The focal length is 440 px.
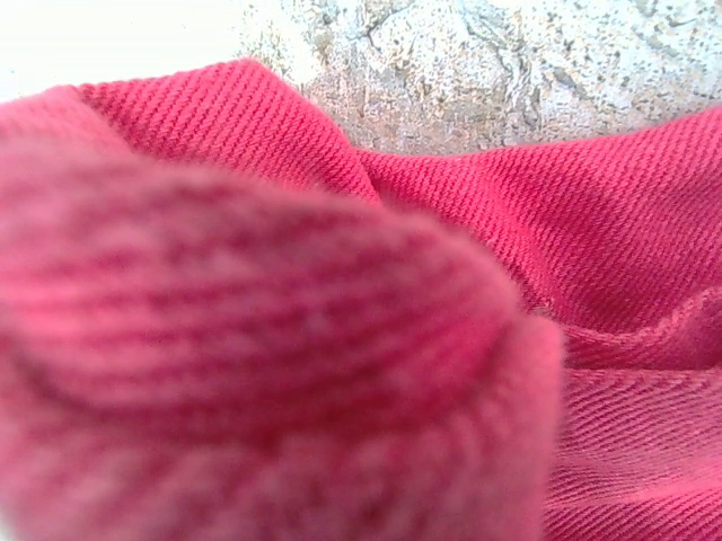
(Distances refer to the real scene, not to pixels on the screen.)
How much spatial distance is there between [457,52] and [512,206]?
2.8cm

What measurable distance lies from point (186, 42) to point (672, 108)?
0.087m

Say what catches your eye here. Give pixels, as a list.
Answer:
- long pants (283, 339)

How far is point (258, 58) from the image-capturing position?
8.2cm

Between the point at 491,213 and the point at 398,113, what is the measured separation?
25 mm

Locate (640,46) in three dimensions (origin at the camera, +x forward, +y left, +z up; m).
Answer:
(0.068, -0.044, 0.036)

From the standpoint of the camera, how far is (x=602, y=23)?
0.068m

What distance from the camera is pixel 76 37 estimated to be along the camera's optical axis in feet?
0.292

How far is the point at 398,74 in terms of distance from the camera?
7.8cm

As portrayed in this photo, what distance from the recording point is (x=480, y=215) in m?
0.076

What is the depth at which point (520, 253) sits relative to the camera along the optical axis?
0.077 m

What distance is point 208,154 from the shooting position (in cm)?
7.4

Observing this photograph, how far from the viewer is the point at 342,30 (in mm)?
77

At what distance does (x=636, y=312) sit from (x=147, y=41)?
10.5 centimetres

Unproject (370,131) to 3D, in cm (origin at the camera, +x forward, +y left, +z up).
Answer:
(8.3, -0.2, 2.7)
